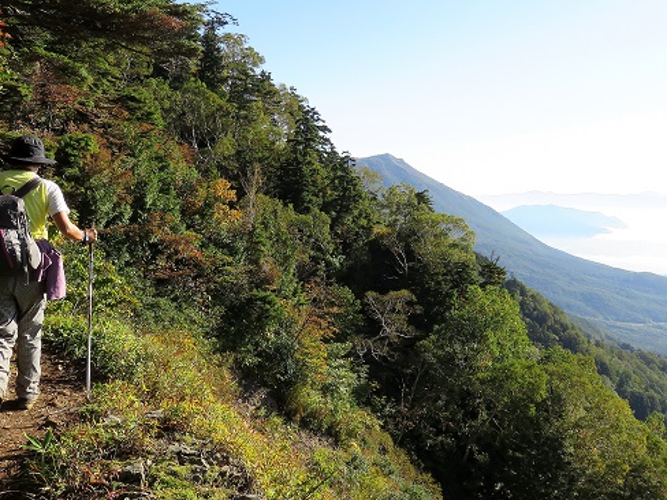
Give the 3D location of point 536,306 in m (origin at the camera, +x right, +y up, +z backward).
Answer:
(28.17, -7.73, -65.50)

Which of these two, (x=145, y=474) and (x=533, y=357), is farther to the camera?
(x=533, y=357)

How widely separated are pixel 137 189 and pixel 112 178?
0.80 m

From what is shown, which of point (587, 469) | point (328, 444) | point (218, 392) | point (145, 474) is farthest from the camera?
point (587, 469)

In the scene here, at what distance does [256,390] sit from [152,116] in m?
13.6

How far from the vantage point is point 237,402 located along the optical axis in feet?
27.2

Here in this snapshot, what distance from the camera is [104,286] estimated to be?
894cm

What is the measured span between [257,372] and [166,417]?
10053 mm

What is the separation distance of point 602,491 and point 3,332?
22697 mm

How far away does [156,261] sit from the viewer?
13766 mm

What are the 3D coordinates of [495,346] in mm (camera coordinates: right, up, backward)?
(8155, -4786, -23898)

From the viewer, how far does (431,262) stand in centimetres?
2825

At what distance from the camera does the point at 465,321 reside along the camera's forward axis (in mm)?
24019

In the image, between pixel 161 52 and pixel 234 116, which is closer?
pixel 161 52

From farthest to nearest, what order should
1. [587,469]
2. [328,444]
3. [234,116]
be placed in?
[234,116] → [587,469] → [328,444]

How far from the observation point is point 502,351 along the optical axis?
24.7m

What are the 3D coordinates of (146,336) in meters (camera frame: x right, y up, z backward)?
(-2.81, -1.29, -7.29)

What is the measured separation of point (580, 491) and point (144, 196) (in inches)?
801

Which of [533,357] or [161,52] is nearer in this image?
[161,52]

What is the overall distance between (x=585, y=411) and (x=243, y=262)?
16126mm

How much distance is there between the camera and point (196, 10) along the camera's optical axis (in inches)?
344

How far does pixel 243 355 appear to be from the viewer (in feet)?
44.7

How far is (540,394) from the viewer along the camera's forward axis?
20.6 m
